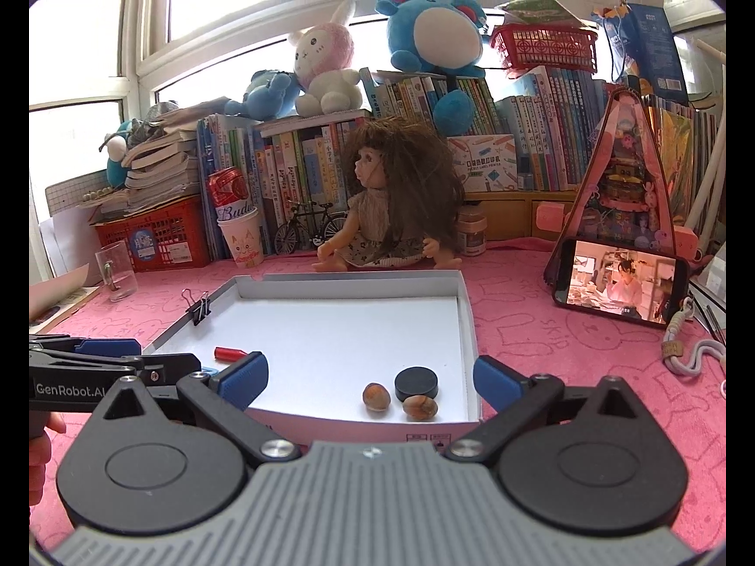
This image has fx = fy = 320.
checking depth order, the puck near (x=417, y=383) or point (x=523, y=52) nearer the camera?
the puck near (x=417, y=383)
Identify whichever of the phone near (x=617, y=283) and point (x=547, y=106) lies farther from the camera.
point (x=547, y=106)
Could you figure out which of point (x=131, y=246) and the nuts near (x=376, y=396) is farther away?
point (x=131, y=246)
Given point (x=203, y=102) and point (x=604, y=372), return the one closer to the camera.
point (x=604, y=372)
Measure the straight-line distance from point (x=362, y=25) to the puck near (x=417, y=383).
around 74.6 cm
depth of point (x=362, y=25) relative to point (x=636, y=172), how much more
around 31.9 cm
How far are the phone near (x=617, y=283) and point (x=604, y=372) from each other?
around 12.1 cm
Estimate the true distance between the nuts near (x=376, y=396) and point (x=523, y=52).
around 60.7 cm
